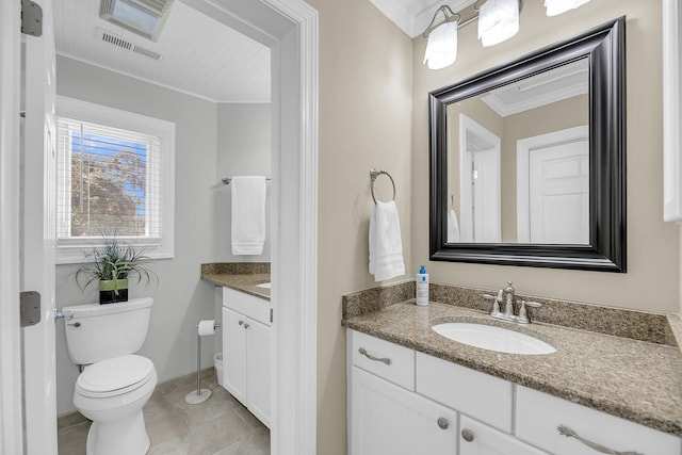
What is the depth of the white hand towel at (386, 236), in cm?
137.6
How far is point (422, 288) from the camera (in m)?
1.522
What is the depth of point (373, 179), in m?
1.449
